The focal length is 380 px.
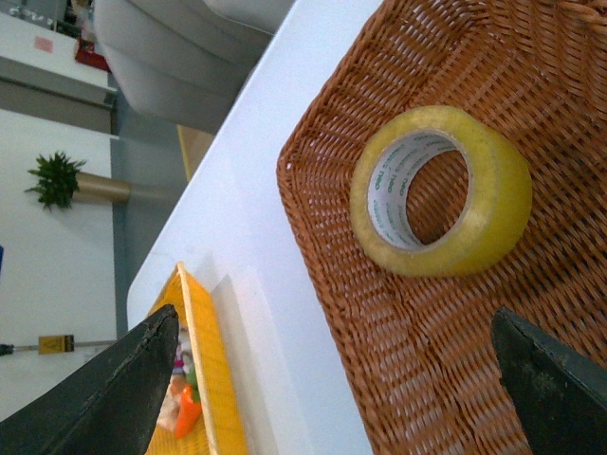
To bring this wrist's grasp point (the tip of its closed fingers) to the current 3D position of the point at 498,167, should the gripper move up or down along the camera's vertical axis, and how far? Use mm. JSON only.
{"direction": "up", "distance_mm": 58}

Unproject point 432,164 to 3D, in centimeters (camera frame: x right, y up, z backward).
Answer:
(10.1, 5.3, -29.5)

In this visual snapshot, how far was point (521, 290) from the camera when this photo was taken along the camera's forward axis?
0.24 metres

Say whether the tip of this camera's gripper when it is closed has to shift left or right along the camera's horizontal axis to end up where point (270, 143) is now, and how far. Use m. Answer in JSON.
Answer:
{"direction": "left", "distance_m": 0.053}

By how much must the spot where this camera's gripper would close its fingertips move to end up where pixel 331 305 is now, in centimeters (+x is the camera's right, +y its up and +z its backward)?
(1.4, -3.4, -18.8)

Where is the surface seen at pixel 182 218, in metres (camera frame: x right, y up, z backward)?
(-0.241, 0.027, -0.753)

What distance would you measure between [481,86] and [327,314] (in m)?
0.20

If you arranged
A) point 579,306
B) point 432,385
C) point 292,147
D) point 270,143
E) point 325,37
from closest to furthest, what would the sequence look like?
point 579,306 < point 432,385 < point 292,147 < point 325,37 < point 270,143

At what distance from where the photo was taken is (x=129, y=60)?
111.0 centimetres

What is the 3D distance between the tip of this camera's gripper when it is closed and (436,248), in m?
0.15

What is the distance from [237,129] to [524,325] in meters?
0.58

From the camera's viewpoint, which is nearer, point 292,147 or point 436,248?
point 436,248

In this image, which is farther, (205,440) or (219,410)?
(205,440)

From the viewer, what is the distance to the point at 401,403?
0.25m

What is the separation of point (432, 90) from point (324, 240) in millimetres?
150

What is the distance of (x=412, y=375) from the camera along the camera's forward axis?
26.7 cm

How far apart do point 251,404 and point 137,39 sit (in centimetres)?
106.2

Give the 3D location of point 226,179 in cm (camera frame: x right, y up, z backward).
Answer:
(-12.6, 8.5, -61.9)

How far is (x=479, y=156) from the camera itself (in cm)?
21.1

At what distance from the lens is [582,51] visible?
19.6cm

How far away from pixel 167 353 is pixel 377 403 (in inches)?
7.83

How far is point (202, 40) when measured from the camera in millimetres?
1096

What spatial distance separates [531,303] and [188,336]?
1.594 feet

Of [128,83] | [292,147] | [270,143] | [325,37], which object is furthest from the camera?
[128,83]

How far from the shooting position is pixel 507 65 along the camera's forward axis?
0.854ft

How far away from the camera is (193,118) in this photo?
123.0 centimetres

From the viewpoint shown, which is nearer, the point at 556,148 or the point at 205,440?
the point at 556,148
